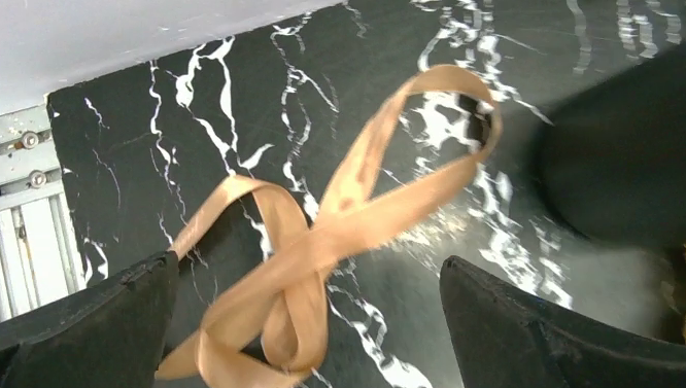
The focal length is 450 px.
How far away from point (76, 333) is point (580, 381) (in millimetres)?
92

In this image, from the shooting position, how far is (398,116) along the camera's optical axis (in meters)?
0.28

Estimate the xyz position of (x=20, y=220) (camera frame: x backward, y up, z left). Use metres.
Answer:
(-0.304, -0.019, 0.233)

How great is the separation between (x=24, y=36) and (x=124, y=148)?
0.08 m

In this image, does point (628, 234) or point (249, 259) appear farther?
point (249, 259)

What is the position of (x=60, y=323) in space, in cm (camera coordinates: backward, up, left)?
(-8.1, -2.5, 5.5)

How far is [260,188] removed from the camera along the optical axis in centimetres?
26.9

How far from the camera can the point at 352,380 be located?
262 mm

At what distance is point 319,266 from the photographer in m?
0.26

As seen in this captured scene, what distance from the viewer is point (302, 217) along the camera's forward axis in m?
0.27

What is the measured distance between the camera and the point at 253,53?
28.5 centimetres

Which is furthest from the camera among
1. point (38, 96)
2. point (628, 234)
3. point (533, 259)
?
point (38, 96)

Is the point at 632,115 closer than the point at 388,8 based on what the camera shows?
Yes

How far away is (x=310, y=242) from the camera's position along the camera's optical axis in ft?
0.85

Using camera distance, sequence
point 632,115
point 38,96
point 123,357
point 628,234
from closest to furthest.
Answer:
1. point 123,357
2. point 632,115
3. point 628,234
4. point 38,96

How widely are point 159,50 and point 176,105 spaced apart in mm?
38

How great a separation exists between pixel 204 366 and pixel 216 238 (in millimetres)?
76

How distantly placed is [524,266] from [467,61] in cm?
12.9

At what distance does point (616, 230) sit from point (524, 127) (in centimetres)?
7.8

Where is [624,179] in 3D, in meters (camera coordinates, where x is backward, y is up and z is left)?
(-0.202, 0.006, -0.123)

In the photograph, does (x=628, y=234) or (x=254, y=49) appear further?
(x=254, y=49)

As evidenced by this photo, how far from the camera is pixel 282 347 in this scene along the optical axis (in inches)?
9.77

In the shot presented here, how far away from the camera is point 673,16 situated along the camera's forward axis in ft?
0.93
